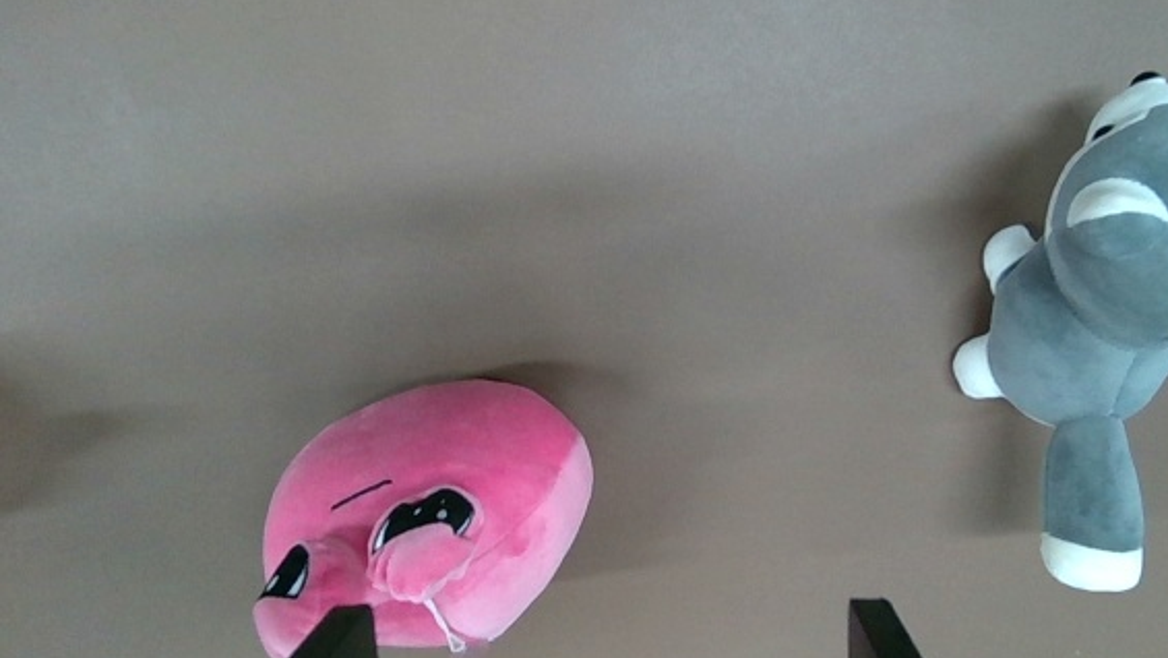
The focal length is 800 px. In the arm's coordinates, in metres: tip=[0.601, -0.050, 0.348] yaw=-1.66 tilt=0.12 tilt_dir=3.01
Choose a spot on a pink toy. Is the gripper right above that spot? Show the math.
Pink toy: pixel (435, 505)
Spot straight below the gripper: (646, 285)
Gap right in the image ≈ -0.094 m
Gap up in the image ≈ -0.071 m
Image right, in the arm's axes = (cos(yaw), sin(yaw)) = (cos(-1.66), sin(-1.66)) = (-0.089, -0.996)
Image up, in the arm's axes = (-sin(yaw), cos(yaw)) = (0.996, -0.089)
Move = gap right × image right + gap up × image up = -0.094 × (-0.089, -0.996) + (-0.071) × (0.996, -0.089) = (-0.062, 0.100) m
New position = tip + move = (0.601, -0.050) + (-0.062, 0.100) = (0.539, 0.050) m
Distance to move = √((-0.062)² + 0.100²) = 0.118 m
Lined up (within 0.02 m)? 0.118 ≥ 0.02, so no
